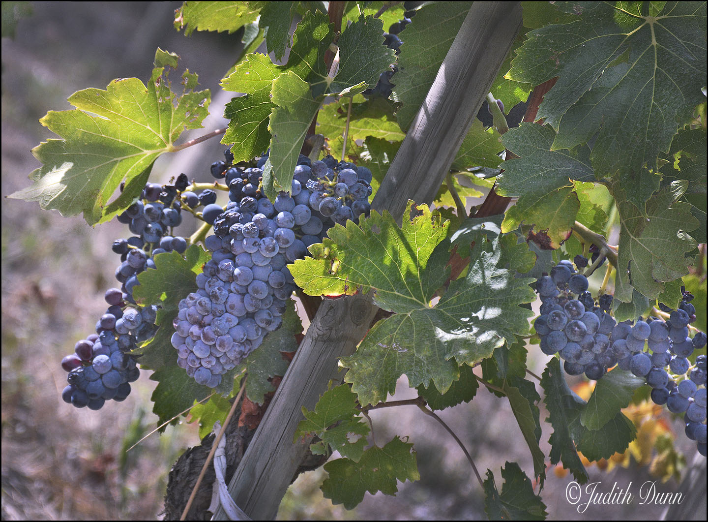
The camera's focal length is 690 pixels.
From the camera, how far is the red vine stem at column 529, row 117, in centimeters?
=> 47.3
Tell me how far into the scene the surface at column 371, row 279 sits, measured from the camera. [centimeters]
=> 44.1
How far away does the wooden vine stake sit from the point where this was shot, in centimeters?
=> 45.6
